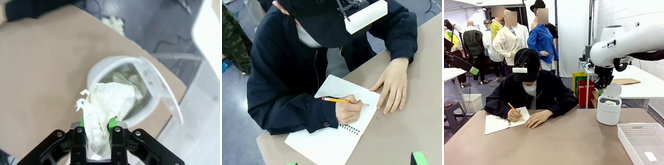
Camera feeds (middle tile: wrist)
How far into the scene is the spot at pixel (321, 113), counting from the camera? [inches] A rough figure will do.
about 22 in
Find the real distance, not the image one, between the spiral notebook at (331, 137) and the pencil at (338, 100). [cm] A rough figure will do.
about 12 cm
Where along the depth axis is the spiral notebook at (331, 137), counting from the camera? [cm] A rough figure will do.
about 59 cm
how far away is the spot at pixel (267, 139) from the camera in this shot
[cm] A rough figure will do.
about 65 cm
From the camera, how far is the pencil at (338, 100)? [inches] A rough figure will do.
about 23 in
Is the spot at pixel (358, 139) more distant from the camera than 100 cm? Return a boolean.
false
